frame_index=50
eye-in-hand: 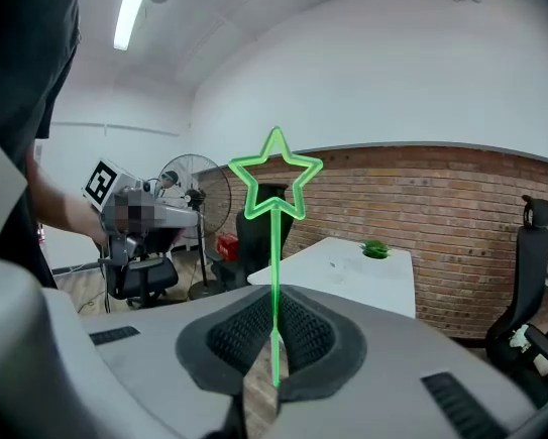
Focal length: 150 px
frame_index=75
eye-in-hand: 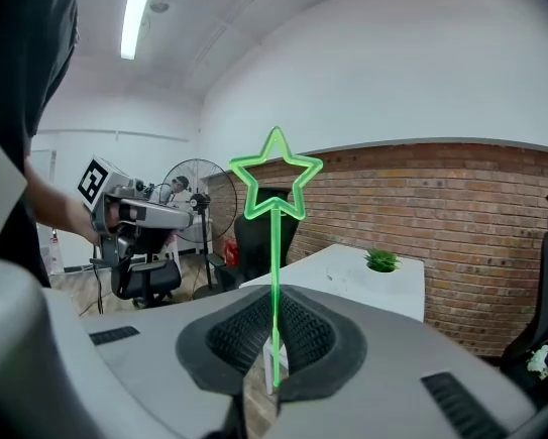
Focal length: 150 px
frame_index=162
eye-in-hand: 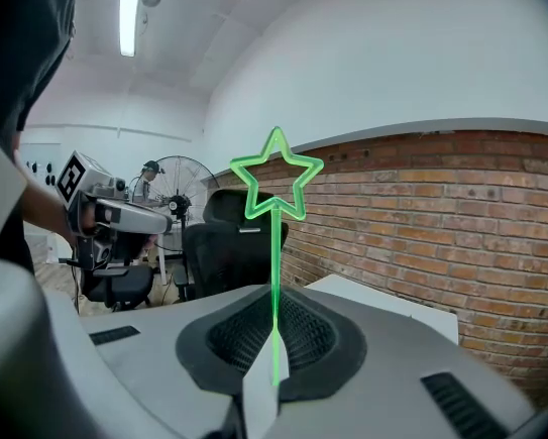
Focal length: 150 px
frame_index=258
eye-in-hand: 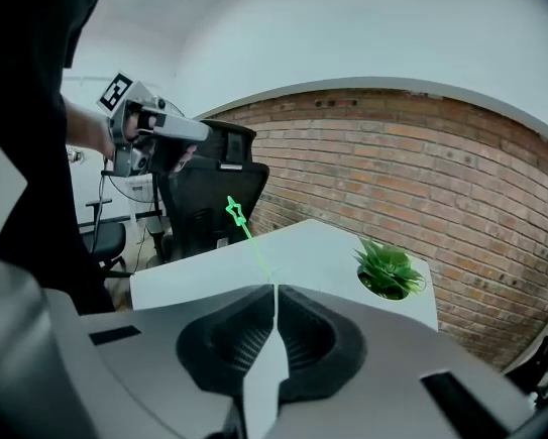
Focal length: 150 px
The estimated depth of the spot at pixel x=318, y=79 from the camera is 0.529 metres.
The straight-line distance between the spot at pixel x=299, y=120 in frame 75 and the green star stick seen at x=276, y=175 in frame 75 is 0.569 metres.
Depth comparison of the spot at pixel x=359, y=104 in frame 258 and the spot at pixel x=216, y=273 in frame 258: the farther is the spot at pixel x=359, y=104 in frame 258.
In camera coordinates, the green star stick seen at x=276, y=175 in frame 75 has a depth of 1.495 metres.
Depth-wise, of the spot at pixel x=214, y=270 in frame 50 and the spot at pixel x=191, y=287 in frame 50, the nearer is the spot at pixel x=214, y=270 in frame 50.
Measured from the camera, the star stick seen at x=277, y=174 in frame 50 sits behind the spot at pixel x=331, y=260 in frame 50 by 0.681 metres.
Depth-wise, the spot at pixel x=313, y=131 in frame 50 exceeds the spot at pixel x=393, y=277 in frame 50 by 0.476 metres.
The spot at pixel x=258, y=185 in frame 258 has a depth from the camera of 0.786 metres.
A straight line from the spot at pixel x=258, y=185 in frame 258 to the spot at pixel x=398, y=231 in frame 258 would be 0.708 metres long.
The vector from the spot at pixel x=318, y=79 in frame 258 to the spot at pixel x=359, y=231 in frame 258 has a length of 0.751 metres.
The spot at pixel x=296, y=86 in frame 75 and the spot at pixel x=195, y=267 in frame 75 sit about 2.702 metres from each other.
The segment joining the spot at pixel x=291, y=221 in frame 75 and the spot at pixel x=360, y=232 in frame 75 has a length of 0.495 metres.
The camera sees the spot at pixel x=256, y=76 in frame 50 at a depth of 1.310 metres.
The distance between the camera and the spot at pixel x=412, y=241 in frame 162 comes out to 0.497 metres.
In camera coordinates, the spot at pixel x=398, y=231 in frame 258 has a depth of 0.573 metres.
